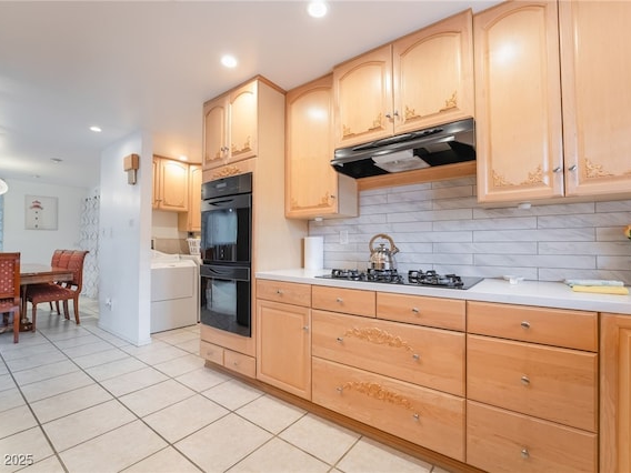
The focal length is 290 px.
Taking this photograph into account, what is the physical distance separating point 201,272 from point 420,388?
6.45 ft

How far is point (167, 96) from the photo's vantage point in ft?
8.46

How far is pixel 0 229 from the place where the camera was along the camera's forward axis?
5916 mm

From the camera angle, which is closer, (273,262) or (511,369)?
(511,369)

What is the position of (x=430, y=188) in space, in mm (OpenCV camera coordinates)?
(825, -344, 2008)

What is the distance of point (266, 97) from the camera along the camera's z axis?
2.29 meters

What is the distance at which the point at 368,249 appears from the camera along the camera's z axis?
230 cm

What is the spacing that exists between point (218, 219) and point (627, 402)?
2532 mm

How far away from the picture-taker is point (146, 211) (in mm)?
3204

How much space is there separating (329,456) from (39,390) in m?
2.27

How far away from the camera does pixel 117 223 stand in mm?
3557

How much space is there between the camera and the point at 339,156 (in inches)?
76.5

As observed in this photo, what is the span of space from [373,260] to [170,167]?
363 centimetres

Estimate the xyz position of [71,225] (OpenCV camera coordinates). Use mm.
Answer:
(-5570, -239, 6751)

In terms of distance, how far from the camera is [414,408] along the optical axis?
1430 mm

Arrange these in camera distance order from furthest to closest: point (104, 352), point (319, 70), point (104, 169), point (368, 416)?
point (104, 169), point (104, 352), point (319, 70), point (368, 416)

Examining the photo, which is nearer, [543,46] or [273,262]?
[543,46]

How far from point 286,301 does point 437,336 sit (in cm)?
100

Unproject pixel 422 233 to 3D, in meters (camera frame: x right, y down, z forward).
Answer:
(0.78, -0.02, 2.04)

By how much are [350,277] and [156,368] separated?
2023mm

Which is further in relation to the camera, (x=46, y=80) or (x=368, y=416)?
(x=46, y=80)

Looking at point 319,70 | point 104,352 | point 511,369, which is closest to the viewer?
point 511,369

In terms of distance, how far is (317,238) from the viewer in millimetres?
2442
